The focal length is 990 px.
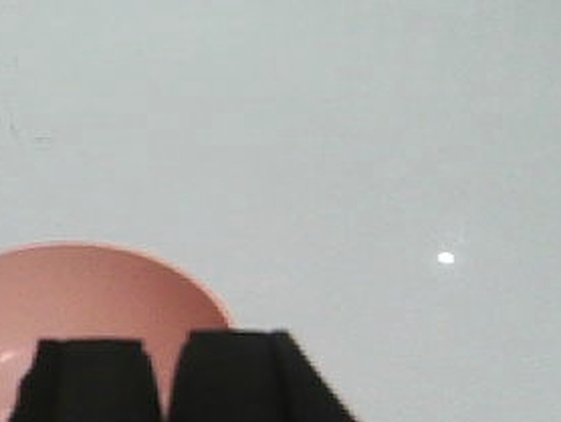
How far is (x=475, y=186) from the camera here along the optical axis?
578 millimetres

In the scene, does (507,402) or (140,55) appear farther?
(140,55)

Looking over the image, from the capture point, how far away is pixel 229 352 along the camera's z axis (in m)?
0.11

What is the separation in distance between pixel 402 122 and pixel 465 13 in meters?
0.18

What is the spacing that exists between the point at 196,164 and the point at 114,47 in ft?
0.54

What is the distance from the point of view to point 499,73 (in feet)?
2.28

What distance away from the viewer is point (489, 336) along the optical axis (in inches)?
18.70

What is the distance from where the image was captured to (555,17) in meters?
0.78

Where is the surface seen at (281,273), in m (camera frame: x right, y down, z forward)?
(0.000, 0.031, 0.499)

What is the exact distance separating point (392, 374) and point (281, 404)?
353 millimetres

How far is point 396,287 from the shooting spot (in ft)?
1.63

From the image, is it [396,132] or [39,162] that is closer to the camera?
[39,162]

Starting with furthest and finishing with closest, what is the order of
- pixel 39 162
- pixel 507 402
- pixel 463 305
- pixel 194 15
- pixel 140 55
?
pixel 194 15, pixel 140 55, pixel 39 162, pixel 463 305, pixel 507 402

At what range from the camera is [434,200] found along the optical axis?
56.2cm

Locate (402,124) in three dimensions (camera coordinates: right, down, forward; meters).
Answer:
(0.075, -0.054, 0.631)

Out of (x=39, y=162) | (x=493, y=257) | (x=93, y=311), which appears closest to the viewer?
(x=93, y=311)

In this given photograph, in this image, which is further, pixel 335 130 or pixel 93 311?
pixel 335 130

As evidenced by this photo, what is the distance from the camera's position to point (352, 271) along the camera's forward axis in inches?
19.89

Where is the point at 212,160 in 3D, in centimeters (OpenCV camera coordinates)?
(-3.9, -2.9, 57.9)

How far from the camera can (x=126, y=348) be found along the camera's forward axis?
11.0cm

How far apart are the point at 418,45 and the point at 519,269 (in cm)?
25.5

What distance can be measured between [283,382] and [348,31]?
2.140 feet

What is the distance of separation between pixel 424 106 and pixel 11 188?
272 millimetres
